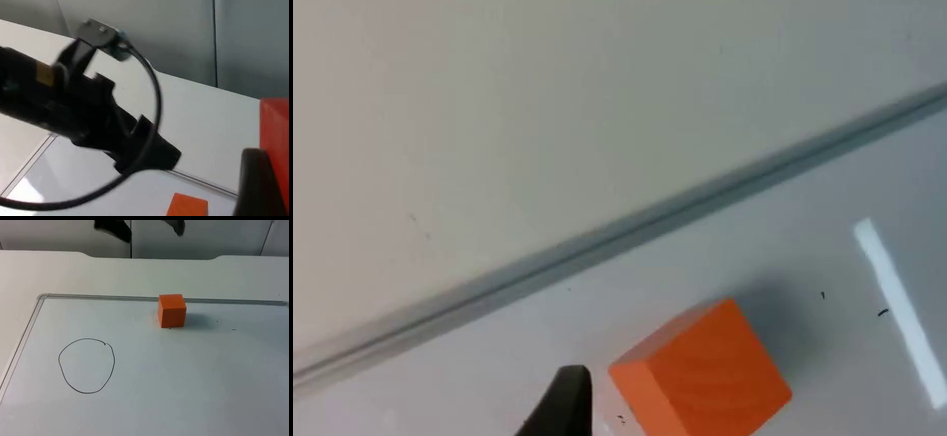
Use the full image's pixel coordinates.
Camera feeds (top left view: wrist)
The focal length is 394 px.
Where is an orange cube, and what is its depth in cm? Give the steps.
Location: (188, 206)
Opposite edges: (170, 204), (208, 204)
Size in the image = 208 − 170 = 38 px
True size ≈ 5.2 cm
Distance from the camera = focal length × true size / size in the image = 394 × 5.2 / 38 = 53.9 cm
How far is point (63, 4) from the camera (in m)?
0.912
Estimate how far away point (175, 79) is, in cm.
80.5
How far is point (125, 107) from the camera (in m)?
0.758
